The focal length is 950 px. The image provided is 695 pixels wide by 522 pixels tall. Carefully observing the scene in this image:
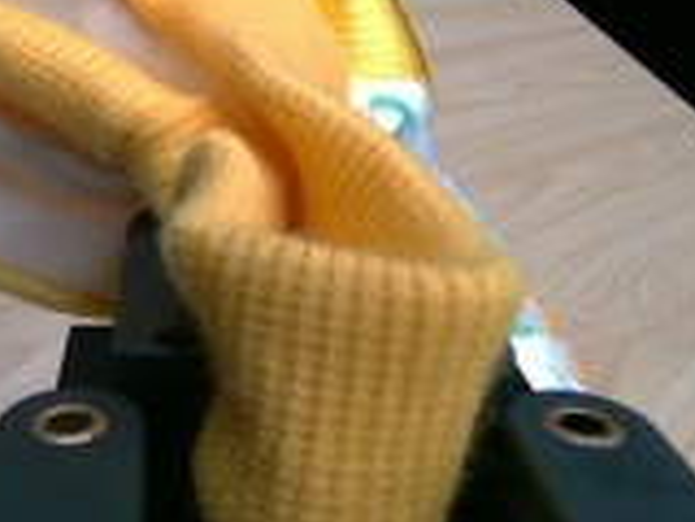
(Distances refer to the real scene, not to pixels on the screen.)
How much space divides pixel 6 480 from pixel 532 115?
1.648 feet

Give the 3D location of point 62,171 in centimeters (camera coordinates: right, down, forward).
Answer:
(-3.4, -1.1, 11.0)

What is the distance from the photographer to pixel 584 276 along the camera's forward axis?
46.2cm

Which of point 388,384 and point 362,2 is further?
point 362,2

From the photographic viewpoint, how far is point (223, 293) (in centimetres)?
7.4

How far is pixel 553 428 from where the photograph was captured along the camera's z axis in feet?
0.255

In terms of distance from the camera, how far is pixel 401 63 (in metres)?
0.112

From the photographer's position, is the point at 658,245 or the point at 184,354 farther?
the point at 658,245

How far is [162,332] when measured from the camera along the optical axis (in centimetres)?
8.1

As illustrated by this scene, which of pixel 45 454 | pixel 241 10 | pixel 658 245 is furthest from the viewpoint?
pixel 658 245

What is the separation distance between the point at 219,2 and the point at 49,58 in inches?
0.74

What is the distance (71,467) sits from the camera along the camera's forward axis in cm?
6.6

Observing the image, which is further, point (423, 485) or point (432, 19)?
point (432, 19)

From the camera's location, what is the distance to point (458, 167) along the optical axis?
0.482 meters

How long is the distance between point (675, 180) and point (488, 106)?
4.34 inches

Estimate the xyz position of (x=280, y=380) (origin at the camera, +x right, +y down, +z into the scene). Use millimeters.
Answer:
(-5, 9, 72)

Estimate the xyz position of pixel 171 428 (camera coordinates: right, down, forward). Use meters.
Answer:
(-0.015, 0.014, 0.080)

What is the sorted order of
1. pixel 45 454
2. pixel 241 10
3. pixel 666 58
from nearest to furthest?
pixel 45 454 < pixel 241 10 < pixel 666 58

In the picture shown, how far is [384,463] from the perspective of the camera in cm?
7.3

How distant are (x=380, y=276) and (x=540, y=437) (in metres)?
0.018

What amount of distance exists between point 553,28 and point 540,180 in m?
0.166

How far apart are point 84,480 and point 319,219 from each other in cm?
3.2

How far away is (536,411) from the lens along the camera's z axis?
80 millimetres
